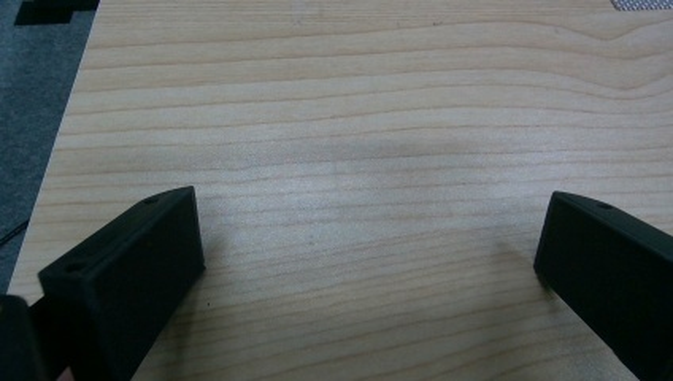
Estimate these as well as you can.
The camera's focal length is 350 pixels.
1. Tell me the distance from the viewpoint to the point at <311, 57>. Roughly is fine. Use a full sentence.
The distance from the camera to the point at <311, 57> is 13 cm.
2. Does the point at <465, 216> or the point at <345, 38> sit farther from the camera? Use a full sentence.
For the point at <465, 216> versus the point at <345, 38>, the deeper object is the point at <345, 38>.
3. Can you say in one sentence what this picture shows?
It shows a bare, light wood-grain surface seen between two black gripper fingers.
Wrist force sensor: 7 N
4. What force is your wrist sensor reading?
7 N
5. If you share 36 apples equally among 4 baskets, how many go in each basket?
Each basket gets 9 apples.
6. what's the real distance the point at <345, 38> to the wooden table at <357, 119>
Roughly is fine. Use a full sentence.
From the point at <345, 38> to the wooden table at <357, 119> it is 4 cm.
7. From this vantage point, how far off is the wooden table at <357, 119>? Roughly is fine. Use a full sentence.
Looking through the camera, the wooden table at <357, 119> is about 12 cm away.
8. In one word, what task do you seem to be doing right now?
Unclear
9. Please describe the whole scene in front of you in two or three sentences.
My two black gripper fingers are spread apart over a pale surface with wavy wood grain. Nothing is between them. A dark grey-blue area shows past the left edge of the surface, and a small piece of something grey and textured is at the top right corner.
